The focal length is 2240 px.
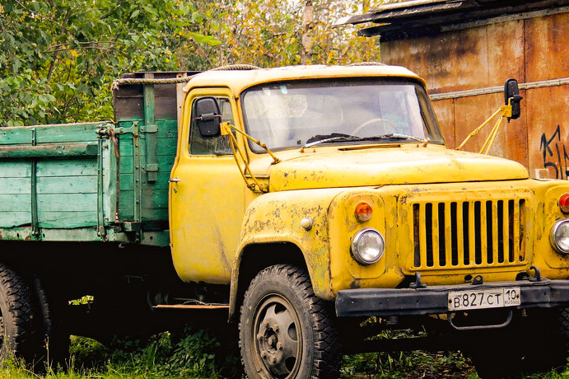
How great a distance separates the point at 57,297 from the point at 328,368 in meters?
5.74

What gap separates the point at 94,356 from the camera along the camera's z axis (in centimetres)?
2088

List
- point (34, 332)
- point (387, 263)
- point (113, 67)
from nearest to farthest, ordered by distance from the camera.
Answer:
point (387, 263), point (34, 332), point (113, 67)

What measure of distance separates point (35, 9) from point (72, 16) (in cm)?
55

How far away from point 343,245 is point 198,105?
2684 mm

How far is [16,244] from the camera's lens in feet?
65.2

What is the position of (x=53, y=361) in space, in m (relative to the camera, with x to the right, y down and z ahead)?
(-2.01, 1.49, 19.49)

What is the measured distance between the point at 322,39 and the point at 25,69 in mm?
21107

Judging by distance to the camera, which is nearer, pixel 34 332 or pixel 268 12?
pixel 34 332

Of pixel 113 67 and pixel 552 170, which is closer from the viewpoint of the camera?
pixel 552 170

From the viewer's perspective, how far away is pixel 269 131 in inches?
637

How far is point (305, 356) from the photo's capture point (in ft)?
46.9

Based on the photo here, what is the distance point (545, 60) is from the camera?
20187mm

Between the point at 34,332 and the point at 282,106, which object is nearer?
the point at 282,106

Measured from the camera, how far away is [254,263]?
15.7 meters

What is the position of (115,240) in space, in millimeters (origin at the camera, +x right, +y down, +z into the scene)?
(-1309, 399, 17378)

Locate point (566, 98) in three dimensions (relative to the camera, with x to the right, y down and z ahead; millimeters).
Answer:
(2490, -805, 19856)

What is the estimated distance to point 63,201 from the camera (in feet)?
59.0

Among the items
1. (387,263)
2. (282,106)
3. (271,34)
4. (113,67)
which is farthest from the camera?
(271,34)

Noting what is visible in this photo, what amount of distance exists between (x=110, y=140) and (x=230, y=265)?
4.78 feet

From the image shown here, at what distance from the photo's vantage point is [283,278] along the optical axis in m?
14.6

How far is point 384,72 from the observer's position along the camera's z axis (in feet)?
55.1

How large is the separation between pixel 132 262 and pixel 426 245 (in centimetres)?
496
